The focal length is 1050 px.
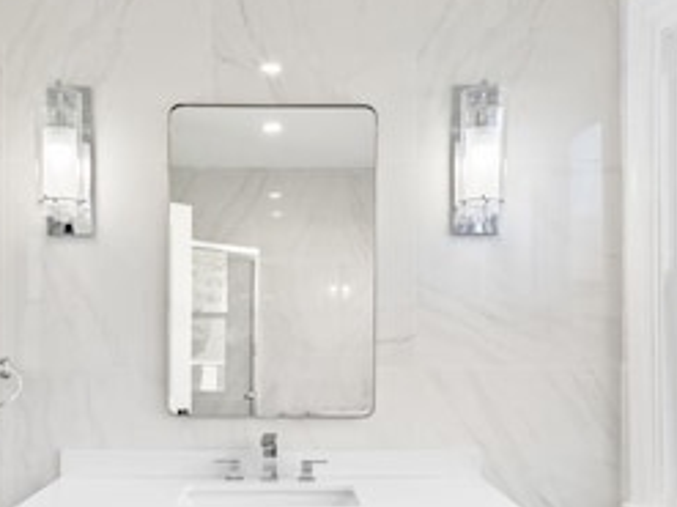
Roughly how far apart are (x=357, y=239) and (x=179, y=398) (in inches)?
26.7

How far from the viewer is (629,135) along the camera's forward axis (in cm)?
302

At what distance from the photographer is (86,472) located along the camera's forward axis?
2.91 meters

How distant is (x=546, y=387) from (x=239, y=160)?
1086 millimetres

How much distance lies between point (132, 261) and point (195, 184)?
28cm

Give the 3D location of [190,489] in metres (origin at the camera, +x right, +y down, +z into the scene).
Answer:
(-0.40, 0.63, 2.75)

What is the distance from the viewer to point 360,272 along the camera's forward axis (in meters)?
3.01

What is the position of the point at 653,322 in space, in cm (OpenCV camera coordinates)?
(83, 19, 285)

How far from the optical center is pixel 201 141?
3.00 meters

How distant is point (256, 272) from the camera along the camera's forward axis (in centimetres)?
298

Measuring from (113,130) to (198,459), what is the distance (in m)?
0.97

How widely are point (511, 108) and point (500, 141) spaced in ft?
0.39

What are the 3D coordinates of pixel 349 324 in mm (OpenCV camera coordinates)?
(28, 206, 2994)

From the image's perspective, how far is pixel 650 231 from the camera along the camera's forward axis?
9.41 ft

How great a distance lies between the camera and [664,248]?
111 inches

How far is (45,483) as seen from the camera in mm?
2911

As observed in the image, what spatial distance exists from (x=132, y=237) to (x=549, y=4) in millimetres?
1357

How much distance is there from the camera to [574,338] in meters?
3.03
